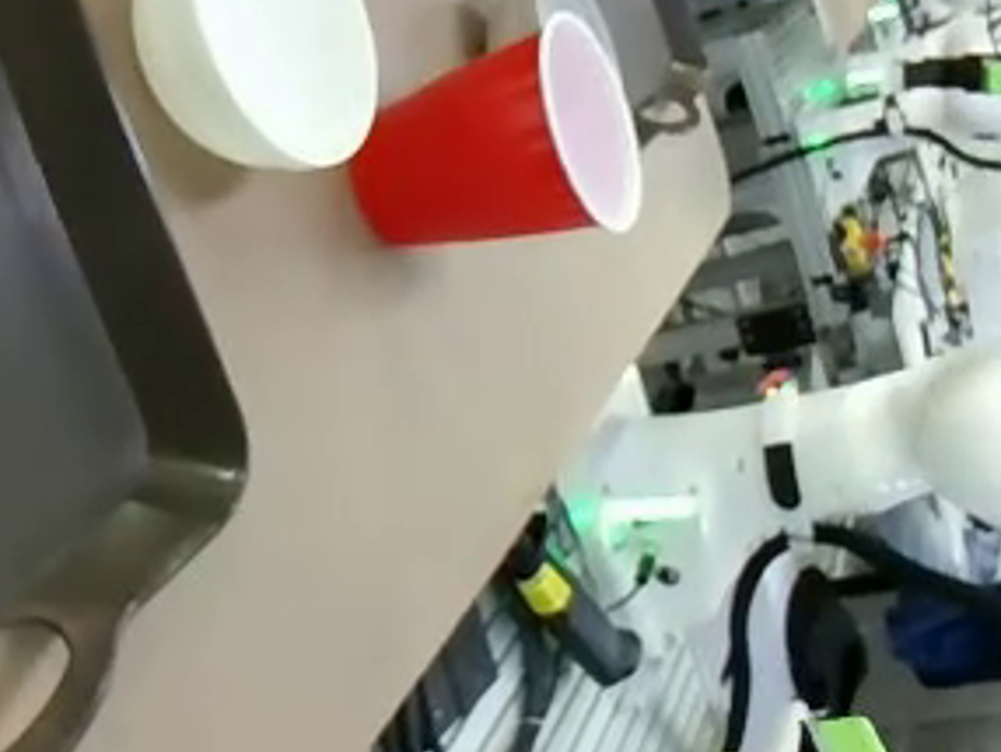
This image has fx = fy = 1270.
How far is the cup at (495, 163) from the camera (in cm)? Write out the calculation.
Real size: about 7.8 cm
Edge pixels: (489, 58), (500, 236)
Size in the image = sqrt((500 - 489)^2 + (236 - 58)^2) = 178 px
Depth = focal length * real size / size in the image = 1270 * 7.8 / 178 = 55.7 cm
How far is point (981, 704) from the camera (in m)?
3.926
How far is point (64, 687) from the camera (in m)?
0.319
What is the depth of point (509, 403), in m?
0.656
